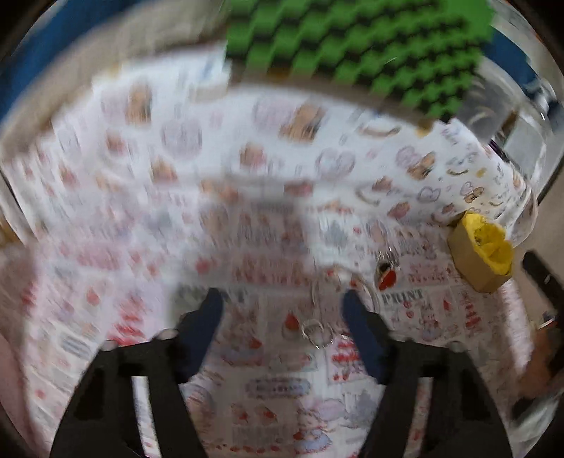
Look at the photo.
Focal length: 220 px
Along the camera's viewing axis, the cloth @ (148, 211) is 19.2 cm out.
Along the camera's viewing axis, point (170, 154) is 15.9 cm out.
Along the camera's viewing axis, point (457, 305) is 17.9 cm out.
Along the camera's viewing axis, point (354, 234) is 21.6 cm out.
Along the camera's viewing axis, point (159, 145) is 15.0 cm out.
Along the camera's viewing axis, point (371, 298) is 17.5 cm out.
